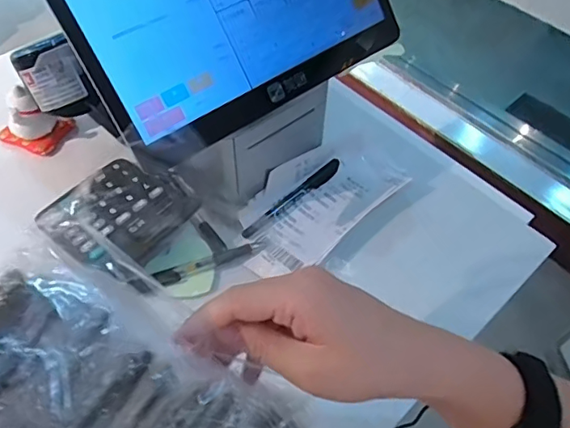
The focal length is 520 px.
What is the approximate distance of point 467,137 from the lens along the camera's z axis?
163.4 centimetres

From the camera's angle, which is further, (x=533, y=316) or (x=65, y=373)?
(x=533, y=316)

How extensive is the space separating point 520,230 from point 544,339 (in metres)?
0.91

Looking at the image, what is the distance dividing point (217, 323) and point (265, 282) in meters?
0.03

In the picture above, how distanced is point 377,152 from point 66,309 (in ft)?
1.44

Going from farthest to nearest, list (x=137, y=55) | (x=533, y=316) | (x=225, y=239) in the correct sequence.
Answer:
(x=533, y=316), (x=225, y=239), (x=137, y=55)

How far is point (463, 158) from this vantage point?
164.0 cm

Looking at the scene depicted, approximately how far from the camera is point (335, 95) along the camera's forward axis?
2.154ft

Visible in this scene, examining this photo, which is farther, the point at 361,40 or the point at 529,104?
the point at 529,104

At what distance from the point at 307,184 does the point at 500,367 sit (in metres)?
0.31

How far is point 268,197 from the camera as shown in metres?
0.55

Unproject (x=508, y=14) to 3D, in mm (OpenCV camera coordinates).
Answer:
(849, -757, 1940)

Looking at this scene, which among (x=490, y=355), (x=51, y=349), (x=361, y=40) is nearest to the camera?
(x=51, y=349)

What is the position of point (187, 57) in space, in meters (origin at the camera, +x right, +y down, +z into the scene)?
(-0.074, -0.119, 0.394)

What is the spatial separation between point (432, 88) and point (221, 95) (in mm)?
1448

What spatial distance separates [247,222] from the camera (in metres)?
0.54

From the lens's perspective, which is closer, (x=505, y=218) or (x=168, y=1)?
(x=168, y=1)

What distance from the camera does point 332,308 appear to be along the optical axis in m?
0.28

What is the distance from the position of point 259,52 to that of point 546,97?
2.03 meters

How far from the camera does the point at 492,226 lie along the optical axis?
0.57 m

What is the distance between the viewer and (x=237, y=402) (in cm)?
28.8

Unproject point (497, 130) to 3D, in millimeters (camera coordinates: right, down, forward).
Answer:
(674, -264, 1632)

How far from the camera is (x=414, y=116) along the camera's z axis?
5.598 ft
